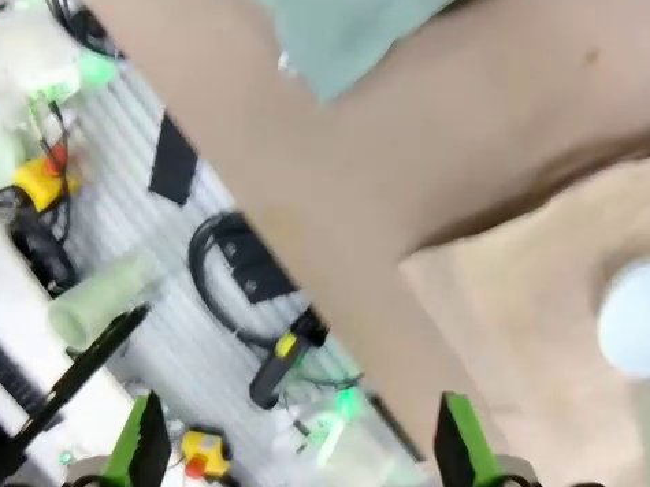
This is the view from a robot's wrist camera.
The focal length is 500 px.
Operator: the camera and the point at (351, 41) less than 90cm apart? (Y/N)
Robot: Y
